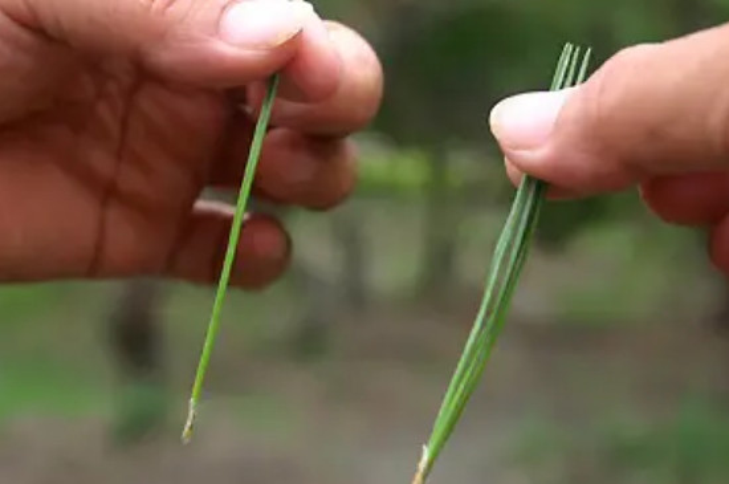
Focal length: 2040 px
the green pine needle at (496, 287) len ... 0.081 meters
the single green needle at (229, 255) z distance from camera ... 0.363 meters
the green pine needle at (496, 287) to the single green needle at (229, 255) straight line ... 0.048 meters
